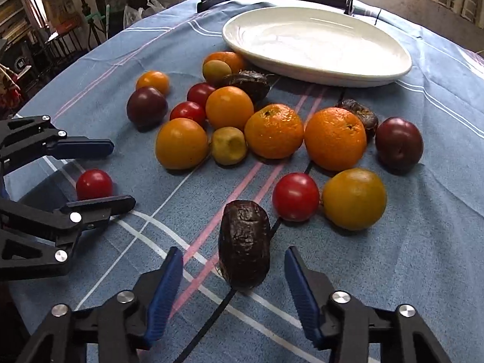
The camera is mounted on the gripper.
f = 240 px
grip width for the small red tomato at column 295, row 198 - 28 millimetres.
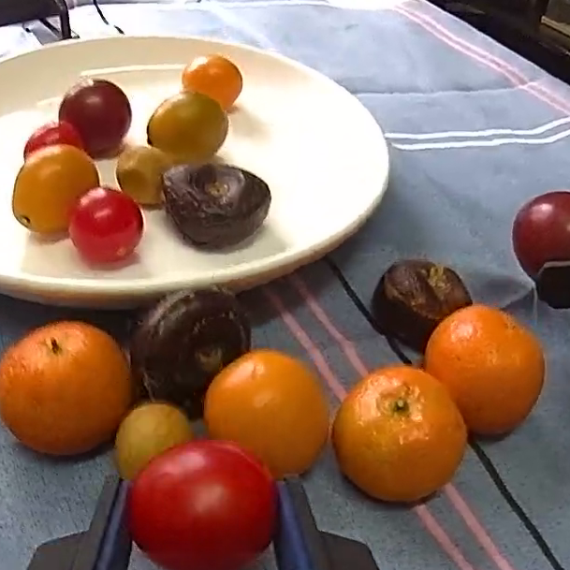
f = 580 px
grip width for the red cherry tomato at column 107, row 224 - 30 millimetres.
